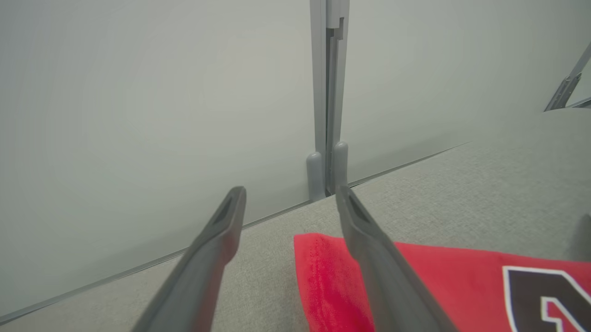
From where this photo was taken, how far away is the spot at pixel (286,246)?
22.9 centimeters from the camera.
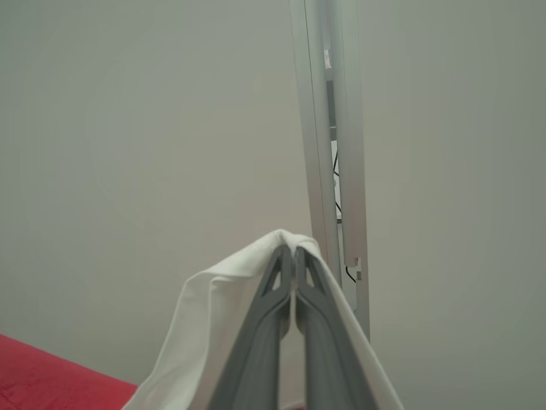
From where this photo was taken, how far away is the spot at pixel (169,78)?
42.3 centimeters from the camera.
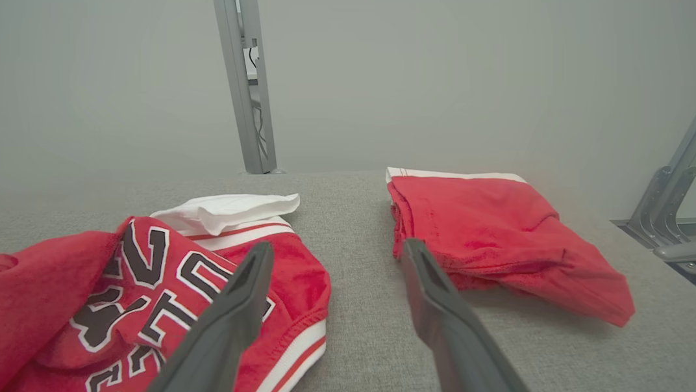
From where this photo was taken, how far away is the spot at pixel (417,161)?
73.9 centimeters from the camera.
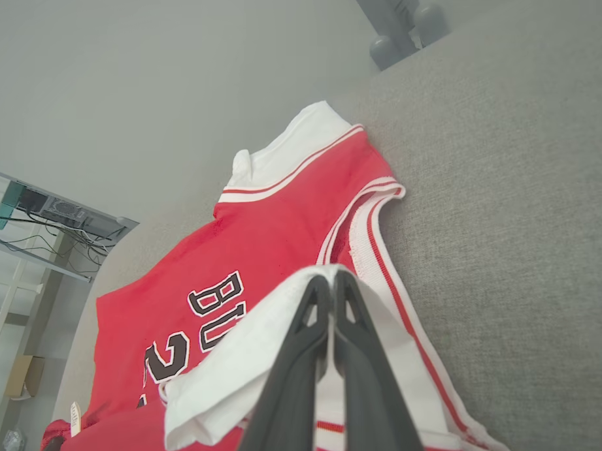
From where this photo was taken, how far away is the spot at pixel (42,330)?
173.0 centimeters from the camera.
